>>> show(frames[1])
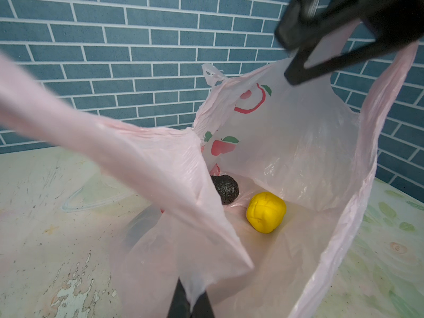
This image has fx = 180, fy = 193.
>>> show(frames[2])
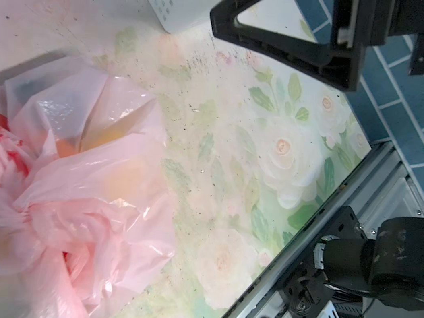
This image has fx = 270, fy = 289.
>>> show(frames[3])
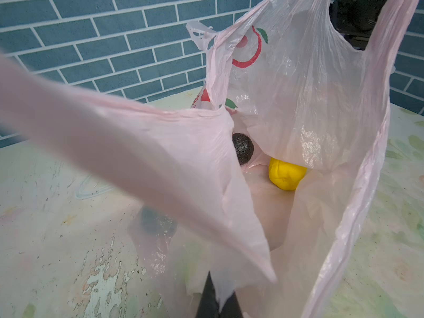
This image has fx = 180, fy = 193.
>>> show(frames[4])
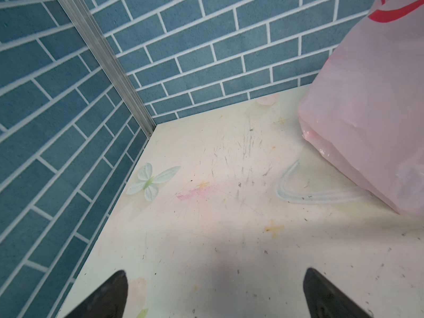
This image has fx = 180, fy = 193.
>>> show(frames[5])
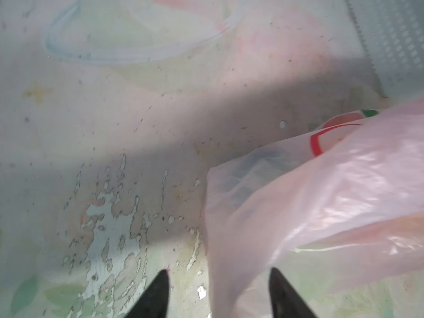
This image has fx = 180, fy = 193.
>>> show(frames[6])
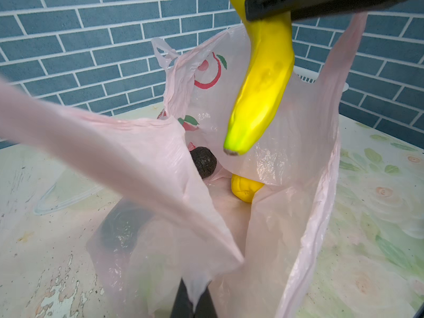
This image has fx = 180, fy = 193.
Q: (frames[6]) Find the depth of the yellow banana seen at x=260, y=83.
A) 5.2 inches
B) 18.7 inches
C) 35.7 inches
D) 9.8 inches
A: A) 5.2 inches
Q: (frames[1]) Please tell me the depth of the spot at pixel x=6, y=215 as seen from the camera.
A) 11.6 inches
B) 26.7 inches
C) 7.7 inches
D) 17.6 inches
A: A) 11.6 inches
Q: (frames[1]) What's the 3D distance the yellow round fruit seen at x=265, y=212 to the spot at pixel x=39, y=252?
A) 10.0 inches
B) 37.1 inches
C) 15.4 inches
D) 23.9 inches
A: C) 15.4 inches
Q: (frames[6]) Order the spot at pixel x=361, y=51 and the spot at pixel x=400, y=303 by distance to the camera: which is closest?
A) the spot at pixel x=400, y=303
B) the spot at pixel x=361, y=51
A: A) the spot at pixel x=400, y=303
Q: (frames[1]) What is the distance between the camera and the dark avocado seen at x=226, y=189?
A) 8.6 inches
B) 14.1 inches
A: B) 14.1 inches
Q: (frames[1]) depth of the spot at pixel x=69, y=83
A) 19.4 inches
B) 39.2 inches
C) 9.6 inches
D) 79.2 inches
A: A) 19.4 inches
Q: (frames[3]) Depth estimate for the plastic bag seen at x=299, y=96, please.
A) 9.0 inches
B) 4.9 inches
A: A) 9.0 inches
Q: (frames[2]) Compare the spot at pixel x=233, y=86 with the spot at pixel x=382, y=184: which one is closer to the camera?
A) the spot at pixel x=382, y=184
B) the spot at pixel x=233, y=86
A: B) the spot at pixel x=233, y=86
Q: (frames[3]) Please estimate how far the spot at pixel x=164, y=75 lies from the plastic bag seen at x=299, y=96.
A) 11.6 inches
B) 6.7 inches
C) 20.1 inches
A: C) 20.1 inches
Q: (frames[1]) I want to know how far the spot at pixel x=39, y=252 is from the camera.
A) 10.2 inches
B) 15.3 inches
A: A) 10.2 inches
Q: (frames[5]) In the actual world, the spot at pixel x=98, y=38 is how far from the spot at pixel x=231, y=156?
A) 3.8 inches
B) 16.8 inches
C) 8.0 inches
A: C) 8.0 inches
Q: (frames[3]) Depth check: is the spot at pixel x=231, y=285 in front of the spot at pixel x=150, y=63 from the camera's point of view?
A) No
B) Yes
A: B) Yes
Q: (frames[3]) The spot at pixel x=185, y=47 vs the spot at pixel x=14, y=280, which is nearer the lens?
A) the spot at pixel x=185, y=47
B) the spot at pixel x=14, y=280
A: B) the spot at pixel x=14, y=280
